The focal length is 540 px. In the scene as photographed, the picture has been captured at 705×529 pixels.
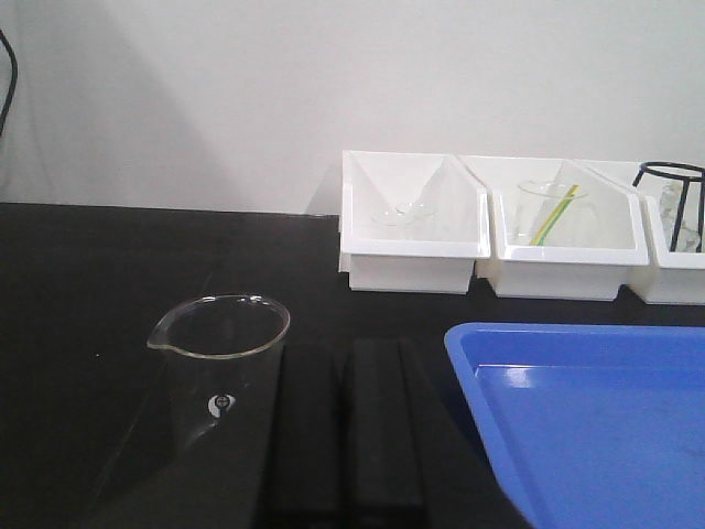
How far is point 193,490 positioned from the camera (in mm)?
67

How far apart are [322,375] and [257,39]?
735 mm

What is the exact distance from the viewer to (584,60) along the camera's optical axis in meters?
0.766

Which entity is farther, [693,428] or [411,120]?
[411,120]

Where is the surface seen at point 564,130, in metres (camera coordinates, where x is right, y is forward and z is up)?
(0.330, 0.802, 0.164)

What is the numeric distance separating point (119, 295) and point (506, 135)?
1.875 ft

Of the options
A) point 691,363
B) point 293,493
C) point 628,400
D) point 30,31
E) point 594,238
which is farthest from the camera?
point 30,31

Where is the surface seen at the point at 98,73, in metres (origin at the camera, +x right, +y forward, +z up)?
(-0.340, 0.776, 0.240)

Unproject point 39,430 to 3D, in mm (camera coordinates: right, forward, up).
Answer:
(-209, 383, -131)

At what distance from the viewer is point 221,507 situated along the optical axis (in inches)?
2.48

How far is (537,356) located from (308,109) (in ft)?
1.592

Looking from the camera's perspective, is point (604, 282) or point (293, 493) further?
point (604, 282)

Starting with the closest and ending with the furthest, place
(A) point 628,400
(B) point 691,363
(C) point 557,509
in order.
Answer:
1. (C) point 557,509
2. (A) point 628,400
3. (B) point 691,363

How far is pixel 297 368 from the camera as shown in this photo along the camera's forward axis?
10.2 cm

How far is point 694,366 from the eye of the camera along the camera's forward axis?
0.473 meters

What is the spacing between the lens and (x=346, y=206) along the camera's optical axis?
0.577m

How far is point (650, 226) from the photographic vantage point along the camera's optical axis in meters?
0.571

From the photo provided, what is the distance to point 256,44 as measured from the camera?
2.497 ft

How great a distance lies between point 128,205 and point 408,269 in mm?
488

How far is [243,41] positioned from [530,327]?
1.786ft

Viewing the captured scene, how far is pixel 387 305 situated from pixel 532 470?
23.6cm

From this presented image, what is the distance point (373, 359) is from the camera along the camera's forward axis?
0.330 ft

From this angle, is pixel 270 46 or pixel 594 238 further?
pixel 270 46
